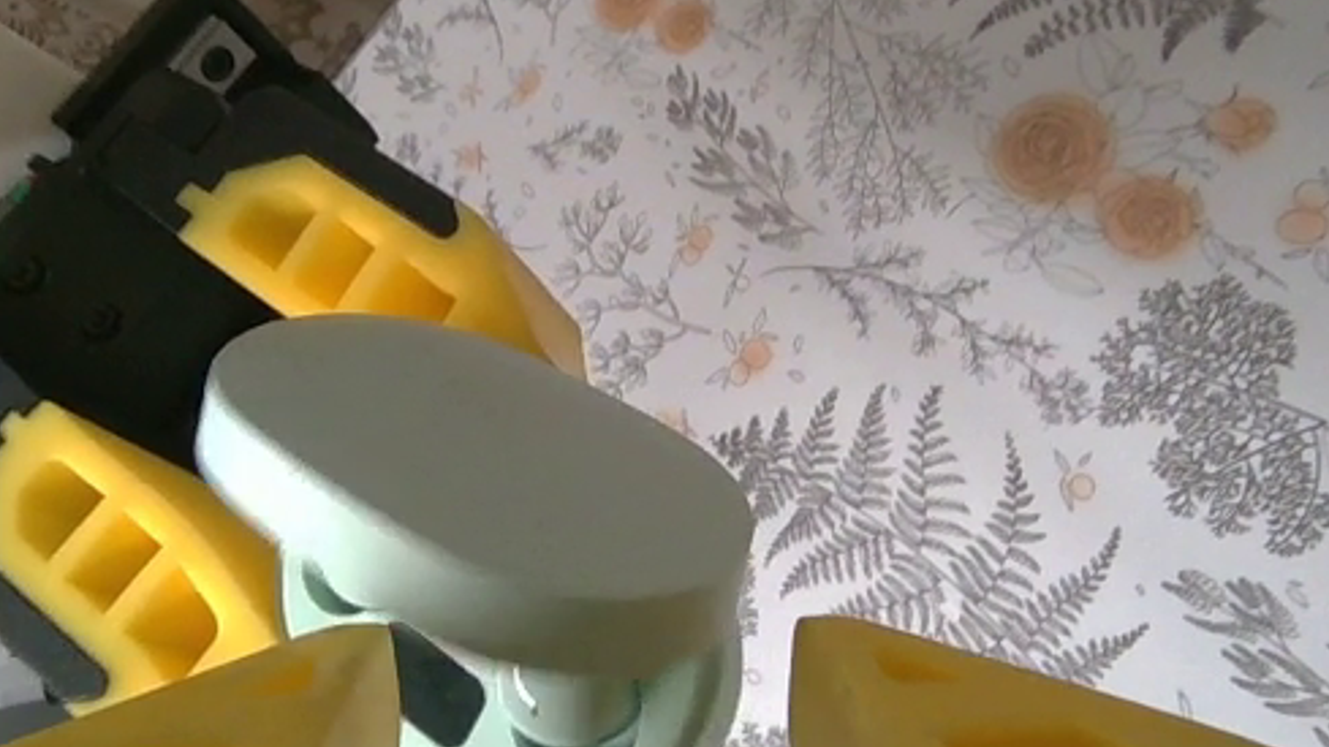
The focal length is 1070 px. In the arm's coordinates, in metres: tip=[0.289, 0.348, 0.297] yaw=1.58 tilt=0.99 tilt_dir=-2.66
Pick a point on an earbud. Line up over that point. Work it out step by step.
Earbud: at (563, 713)
Going straight down, the gripper lands at: (594, 669)
Error right in the picture ≈ -0.009 m
Error up in the picture ≈ -0.004 m
Picture right, in the arm's axes = (cos(yaw), sin(yaw)) = (cos(1.58), sin(1.58)) = (-0.009, 1.000)
Picture up, in the arm's axes = (-sin(yaw), cos(yaw)) = (-1.000, -0.009)
Move = error right * picture right + error up * picture up = -0.009 * (-0.009, 1.000) + (-0.004) * (-1.000, -0.009) = (0.004, -0.009) m
Target = tip + move = (0.289, 0.348) + (0.004, -0.009) = (0.293, 0.339) m
Length of the move = sqrt(0.004^2 + (-0.009)^2) = 0.010 m
Lined up before moving (within 0.02 m)? 0.010 < 0.02, so yes
